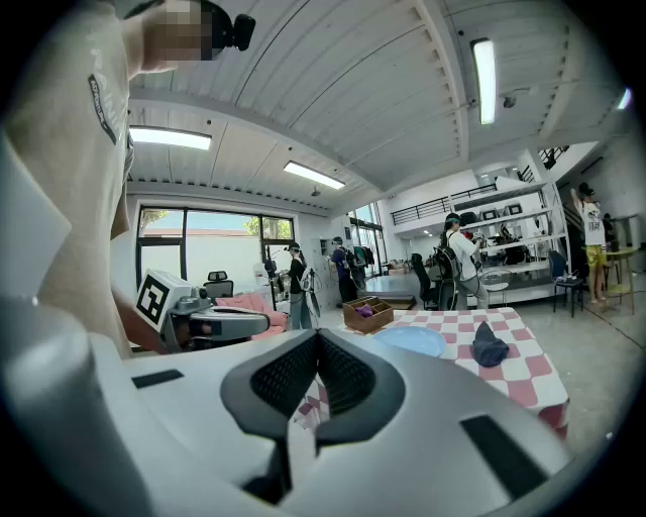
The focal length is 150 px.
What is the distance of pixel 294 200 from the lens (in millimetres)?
3694

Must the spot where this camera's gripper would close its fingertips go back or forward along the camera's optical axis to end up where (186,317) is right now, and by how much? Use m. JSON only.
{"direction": "forward", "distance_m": 0.050}

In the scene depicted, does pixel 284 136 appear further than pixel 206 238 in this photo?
No

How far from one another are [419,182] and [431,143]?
3.351 ft

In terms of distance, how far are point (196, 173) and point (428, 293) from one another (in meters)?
4.400

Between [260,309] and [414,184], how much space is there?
3828 millimetres

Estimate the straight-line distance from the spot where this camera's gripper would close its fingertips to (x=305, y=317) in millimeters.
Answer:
2520

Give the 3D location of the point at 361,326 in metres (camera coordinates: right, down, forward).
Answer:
(0.182, 0.323, 0.624)

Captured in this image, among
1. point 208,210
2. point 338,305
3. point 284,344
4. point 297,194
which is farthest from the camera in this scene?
point 338,305

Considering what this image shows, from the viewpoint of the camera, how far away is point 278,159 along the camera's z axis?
2.156 metres

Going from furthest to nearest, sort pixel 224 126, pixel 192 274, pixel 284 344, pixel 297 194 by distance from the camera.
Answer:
pixel 297 194
pixel 192 274
pixel 224 126
pixel 284 344

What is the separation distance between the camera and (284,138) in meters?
1.622

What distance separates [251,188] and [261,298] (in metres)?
2.210

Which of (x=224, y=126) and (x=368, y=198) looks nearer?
(x=224, y=126)

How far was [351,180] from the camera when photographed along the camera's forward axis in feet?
10.143

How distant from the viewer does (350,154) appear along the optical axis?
7.420 ft

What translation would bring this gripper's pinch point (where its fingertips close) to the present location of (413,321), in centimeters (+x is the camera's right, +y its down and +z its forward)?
(44.6, 26.9, 51.5)

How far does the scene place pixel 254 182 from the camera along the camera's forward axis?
8.682 feet

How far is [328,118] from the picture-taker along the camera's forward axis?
152.6 cm

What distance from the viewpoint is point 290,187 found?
3.075 metres

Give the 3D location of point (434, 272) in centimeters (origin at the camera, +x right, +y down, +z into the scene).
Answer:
(224.6, 35.9, 258.0)

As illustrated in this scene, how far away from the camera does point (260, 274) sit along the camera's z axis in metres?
2.817

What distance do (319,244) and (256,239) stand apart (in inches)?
59.77

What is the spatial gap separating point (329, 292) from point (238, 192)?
3.105 m

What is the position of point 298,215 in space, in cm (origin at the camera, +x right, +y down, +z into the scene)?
(-58.2, -99.1, 381.8)

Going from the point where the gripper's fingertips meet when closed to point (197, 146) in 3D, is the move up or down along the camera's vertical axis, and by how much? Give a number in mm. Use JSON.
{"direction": "up", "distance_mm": 1231}
